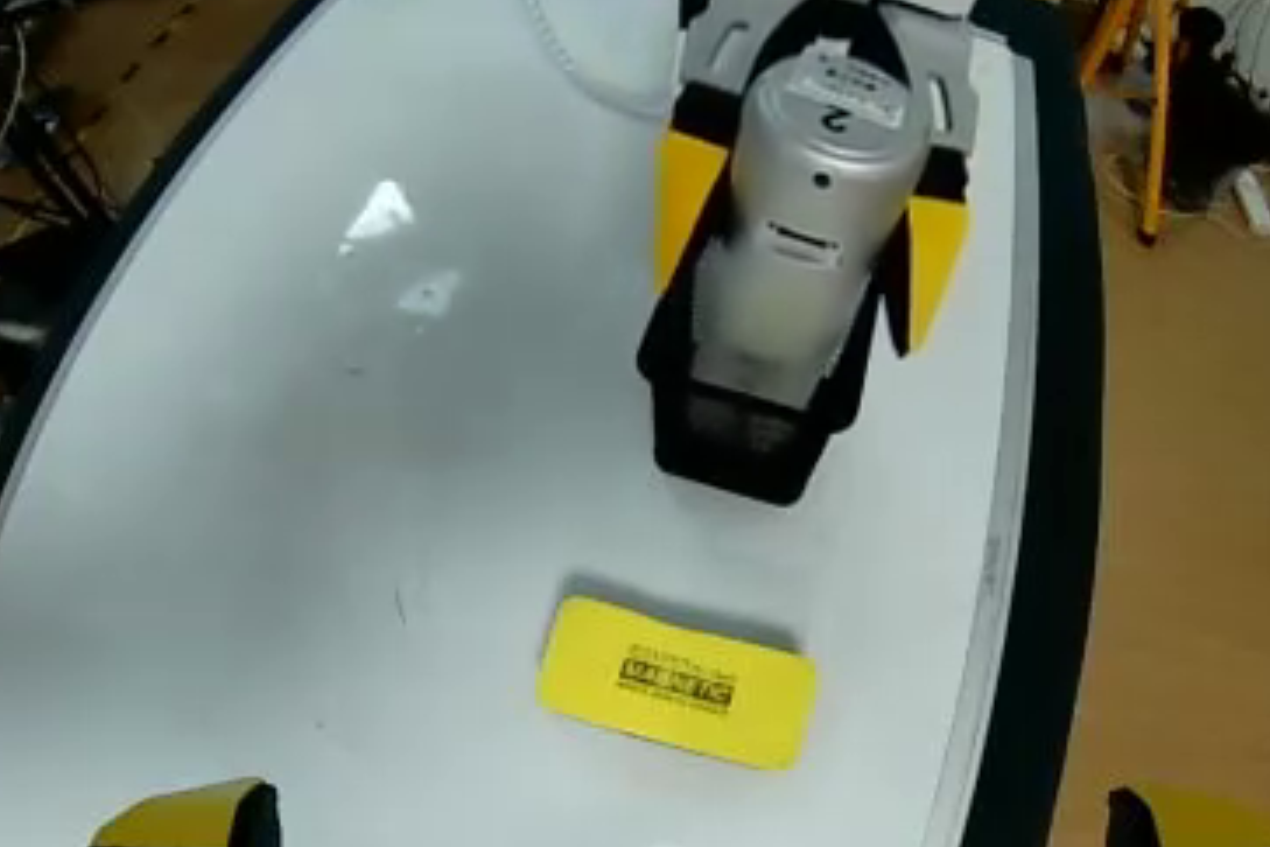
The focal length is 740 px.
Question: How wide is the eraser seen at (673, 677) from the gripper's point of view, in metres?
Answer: approx. 0.047 m

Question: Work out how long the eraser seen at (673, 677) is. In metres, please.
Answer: approx. 0.110 m

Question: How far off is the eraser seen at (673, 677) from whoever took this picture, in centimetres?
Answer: approx. 28.7 cm

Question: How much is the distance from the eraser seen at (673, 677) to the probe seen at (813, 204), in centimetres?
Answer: approx. 19.0 cm

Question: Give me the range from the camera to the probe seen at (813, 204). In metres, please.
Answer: approx. 0.172 m

